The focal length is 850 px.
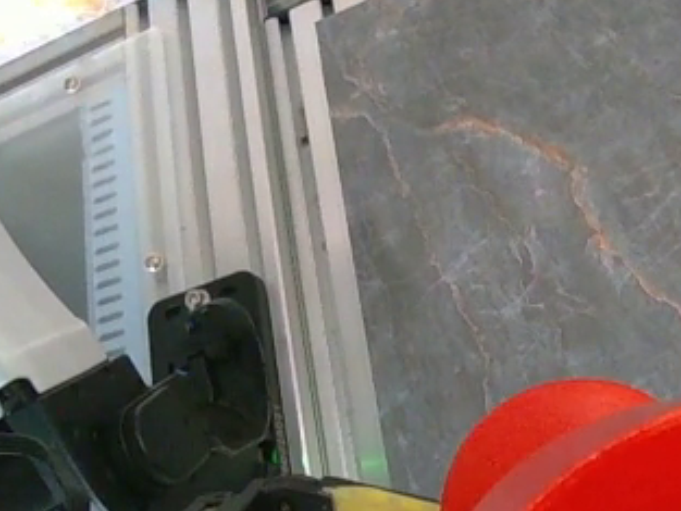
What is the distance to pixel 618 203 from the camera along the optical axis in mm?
379

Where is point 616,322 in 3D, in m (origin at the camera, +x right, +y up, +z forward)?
(0.121, -0.029, 0.361)

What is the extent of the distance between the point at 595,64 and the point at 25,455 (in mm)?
302

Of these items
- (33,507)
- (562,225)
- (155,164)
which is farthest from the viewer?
(155,164)

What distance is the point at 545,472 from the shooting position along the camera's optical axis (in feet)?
0.26

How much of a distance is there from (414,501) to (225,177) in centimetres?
28.2

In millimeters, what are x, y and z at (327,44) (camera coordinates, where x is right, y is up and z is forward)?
(-6, 119, 489)

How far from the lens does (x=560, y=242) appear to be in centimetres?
38.6

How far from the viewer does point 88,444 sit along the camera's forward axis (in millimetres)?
290

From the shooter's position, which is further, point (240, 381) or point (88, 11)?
point (88, 11)

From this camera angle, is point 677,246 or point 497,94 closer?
point 677,246

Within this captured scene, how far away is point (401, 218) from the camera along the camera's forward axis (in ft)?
1.41

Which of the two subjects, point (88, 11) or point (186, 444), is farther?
point (88, 11)

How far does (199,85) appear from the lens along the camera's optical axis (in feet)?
1.71

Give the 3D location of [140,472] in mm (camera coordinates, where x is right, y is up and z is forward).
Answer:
(-70, -77, 304)

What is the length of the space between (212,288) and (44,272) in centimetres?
13.1

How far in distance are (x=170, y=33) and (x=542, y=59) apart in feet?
0.80

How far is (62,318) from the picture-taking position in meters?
0.32

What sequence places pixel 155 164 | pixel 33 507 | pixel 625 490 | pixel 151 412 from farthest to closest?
pixel 155 164 → pixel 151 412 → pixel 33 507 → pixel 625 490

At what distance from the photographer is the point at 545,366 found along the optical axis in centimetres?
37.0

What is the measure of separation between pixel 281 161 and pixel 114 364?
20.1cm

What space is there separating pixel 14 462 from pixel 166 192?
246mm

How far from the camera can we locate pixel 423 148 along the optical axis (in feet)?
1.44
